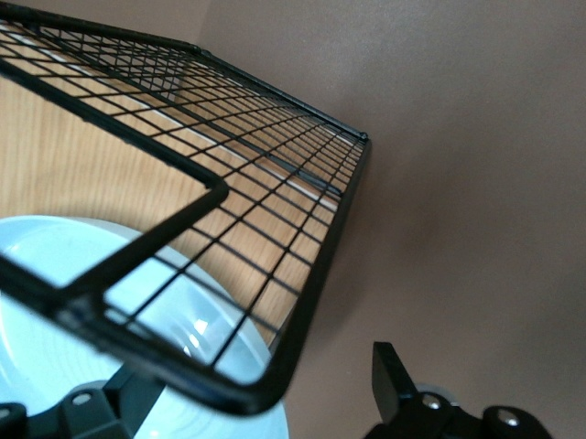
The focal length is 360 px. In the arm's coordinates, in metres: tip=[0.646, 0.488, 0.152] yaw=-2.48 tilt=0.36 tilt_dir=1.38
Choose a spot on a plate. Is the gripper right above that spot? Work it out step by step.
Plate: pixel (37, 367)
Spot straight below the gripper: (272, 349)
Gap right in the picture ≈ -0.174 m
Gap up in the picture ≈ -0.061 m
Picture right, in the arm's axes = (cos(yaw), sin(yaw)) = (cos(-2.48), sin(-2.48)) = (-0.789, -0.614)
Picture up, in the arm's axes = (-sin(yaw), cos(yaw)) = (0.614, -0.789)
Move = gap right × picture right + gap up × picture up = -0.174 × (-0.789, -0.614) + (-0.061) × (0.614, -0.789) = (0.100, 0.155) m
New position = tip + move = (0.646, 0.488) + (0.100, 0.155) = (0.746, 0.643) m
Distance to move = √(0.100² + 0.155²) = 0.184 m
Lined up (within 0.02 m)? 0.184 ≥ 0.02, so no
